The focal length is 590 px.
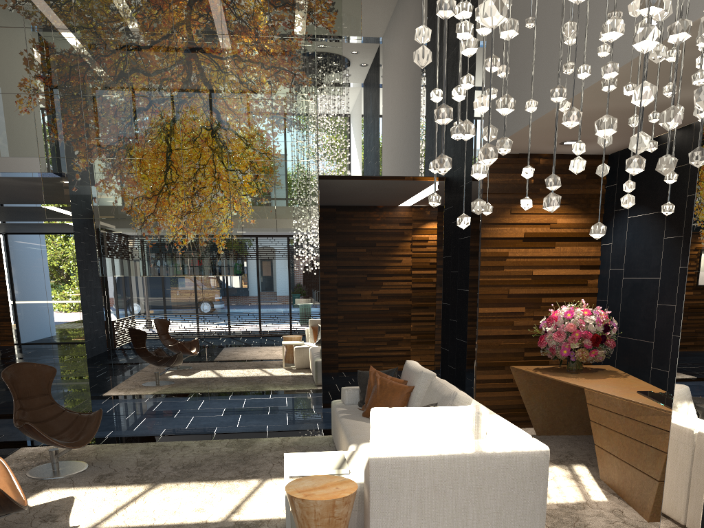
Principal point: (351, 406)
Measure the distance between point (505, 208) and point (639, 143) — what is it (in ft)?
16.4

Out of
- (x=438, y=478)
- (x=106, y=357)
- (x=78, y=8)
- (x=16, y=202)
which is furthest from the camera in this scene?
(x=16, y=202)

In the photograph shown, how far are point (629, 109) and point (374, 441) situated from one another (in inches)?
124

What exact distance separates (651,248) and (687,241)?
0.48 m

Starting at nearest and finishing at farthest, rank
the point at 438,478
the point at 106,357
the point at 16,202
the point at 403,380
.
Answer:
the point at 438,478 → the point at 403,380 → the point at 106,357 → the point at 16,202

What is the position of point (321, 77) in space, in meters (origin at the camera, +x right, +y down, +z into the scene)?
(-0.35, -3.74, 6.74)

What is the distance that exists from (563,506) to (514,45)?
3.79 metres

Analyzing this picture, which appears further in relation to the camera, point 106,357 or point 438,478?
point 106,357

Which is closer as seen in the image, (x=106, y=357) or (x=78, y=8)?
(x=78, y=8)

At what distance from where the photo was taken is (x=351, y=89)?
680 centimetres

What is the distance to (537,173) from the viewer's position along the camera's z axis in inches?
232

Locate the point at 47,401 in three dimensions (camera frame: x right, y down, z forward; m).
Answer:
(-2.70, -0.05, 5.25)

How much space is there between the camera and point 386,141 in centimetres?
696

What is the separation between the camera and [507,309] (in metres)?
6.13

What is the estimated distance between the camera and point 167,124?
5.82m

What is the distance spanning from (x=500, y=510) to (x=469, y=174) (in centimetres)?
418

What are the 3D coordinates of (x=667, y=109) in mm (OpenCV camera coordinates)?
(670, -629, 1257)

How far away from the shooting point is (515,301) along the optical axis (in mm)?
6118

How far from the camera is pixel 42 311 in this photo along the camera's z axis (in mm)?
15472

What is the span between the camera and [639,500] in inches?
162

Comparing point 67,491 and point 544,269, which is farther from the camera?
point 544,269

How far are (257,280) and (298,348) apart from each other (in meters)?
0.94

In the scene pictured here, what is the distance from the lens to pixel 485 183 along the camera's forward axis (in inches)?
230
